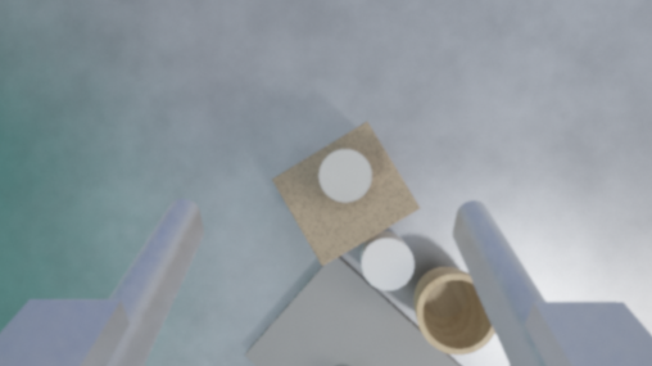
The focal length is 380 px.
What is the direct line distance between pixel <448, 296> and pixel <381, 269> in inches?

~2.4 inches

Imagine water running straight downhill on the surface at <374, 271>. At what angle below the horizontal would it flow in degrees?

~0 deg

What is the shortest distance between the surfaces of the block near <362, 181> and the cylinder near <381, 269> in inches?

~0.3 inches

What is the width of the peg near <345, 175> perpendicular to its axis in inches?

~1.1 inches

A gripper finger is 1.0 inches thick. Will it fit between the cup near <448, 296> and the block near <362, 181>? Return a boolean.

true

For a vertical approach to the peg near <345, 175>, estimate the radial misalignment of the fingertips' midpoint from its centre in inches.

~0.7 inches

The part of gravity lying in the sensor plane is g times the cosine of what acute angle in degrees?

~84 deg

